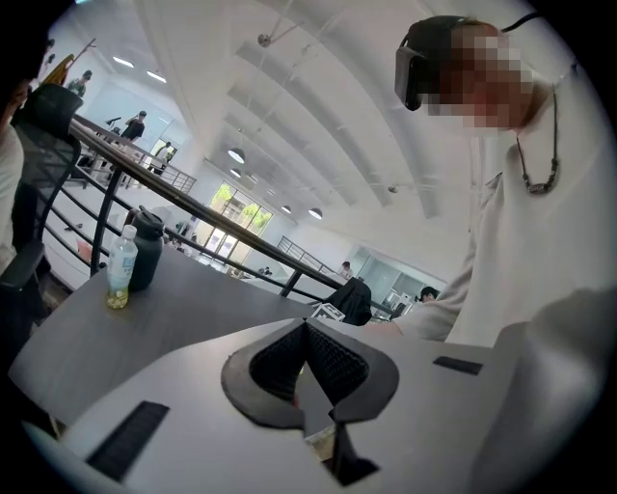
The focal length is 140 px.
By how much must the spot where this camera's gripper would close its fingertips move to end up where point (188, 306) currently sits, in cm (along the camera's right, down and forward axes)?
(-41.0, 15.0, 28.3)

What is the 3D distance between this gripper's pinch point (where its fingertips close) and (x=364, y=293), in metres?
1.34

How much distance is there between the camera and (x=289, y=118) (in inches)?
98.84

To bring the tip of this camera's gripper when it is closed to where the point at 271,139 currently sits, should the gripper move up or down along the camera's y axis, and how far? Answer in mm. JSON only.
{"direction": "up", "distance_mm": 2850}

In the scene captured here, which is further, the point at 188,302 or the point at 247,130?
the point at 247,130

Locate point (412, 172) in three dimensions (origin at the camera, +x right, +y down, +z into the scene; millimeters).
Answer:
(2196, -1557, 2479)

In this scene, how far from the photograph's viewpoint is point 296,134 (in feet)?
9.50

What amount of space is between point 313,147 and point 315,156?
0.961 ft

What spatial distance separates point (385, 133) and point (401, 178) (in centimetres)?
115.1

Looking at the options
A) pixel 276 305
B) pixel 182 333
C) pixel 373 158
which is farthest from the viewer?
pixel 373 158

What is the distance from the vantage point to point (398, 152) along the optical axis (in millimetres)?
2284

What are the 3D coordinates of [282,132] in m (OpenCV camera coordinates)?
(-0.574, -2.685, 2.907)

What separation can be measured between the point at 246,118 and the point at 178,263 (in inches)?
156.90

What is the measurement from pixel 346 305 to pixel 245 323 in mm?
920

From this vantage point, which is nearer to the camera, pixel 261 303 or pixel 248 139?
pixel 261 303

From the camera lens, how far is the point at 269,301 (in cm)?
84.5

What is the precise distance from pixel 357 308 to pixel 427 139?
287.6 centimetres

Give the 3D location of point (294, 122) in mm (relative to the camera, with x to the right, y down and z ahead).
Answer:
(-276, -2684, 2579)

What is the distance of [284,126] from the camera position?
2.76m

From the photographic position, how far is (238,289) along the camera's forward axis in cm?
72.9

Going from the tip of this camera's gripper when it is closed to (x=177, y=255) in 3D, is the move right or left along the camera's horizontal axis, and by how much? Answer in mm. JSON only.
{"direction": "left", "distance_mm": 664}

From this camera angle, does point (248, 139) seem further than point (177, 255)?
Yes

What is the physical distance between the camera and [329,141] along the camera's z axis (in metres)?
2.78

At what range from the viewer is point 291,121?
2.57 metres

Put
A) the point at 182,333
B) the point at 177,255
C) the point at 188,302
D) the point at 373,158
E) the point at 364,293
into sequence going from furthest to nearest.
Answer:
the point at 373,158 > the point at 364,293 > the point at 177,255 > the point at 188,302 > the point at 182,333

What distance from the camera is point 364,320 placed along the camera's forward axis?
126.2cm

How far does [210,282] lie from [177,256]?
223mm
